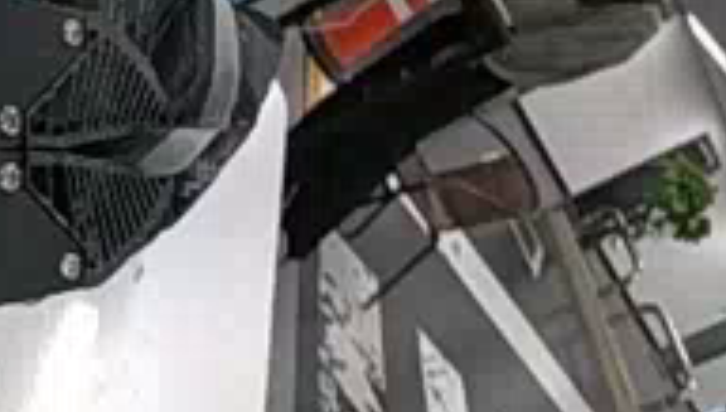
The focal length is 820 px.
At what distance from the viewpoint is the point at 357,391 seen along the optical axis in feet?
8.59

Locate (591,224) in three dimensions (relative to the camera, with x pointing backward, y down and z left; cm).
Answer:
(-776.2, 17.6, -220.0)

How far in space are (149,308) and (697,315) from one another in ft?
26.40

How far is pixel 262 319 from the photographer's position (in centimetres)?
67.2

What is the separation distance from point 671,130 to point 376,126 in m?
6.03

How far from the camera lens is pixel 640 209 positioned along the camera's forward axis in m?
7.67

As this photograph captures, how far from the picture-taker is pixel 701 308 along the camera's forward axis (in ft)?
25.46

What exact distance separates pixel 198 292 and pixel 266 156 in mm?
254

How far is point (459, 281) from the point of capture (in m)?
4.33

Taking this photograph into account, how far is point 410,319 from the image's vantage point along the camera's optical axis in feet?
11.15

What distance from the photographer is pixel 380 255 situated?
134.11 inches

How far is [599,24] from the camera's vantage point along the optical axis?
220.2cm

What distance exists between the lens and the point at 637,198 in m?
7.66

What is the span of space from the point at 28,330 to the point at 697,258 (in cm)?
802.4

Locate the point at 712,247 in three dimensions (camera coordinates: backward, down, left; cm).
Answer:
(-765.6, 39.8, -335.0)

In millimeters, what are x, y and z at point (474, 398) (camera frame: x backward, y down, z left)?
(-3677, 848, -501)

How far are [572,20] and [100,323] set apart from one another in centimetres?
194.2
